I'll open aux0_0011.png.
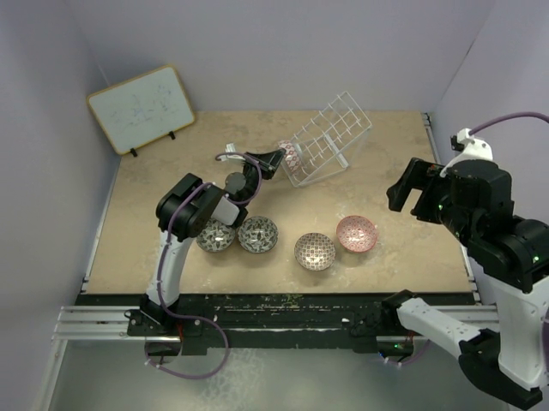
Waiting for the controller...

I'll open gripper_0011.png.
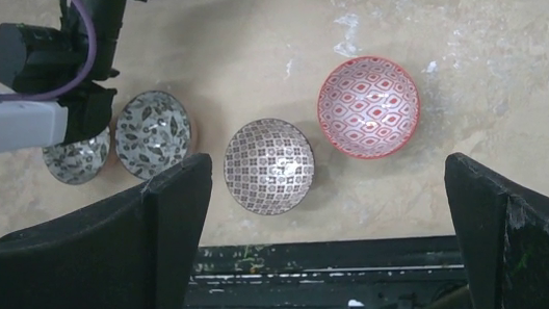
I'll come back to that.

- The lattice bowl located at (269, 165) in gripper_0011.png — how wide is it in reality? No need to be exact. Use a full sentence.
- Width-wise, the lattice bowl located at (269, 165) in gripper_0011.png comes in at 11 centimetres.
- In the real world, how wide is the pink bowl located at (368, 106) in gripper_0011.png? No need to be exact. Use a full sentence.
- The width across the pink bowl located at (368, 106) in gripper_0011.png works out to 12 centimetres.
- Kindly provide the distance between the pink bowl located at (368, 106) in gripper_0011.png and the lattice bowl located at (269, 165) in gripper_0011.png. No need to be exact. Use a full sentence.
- A straight line from the pink bowl located at (368, 106) in gripper_0011.png to the lattice bowl located at (269, 165) in gripper_0011.png would be 15 centimetres long.
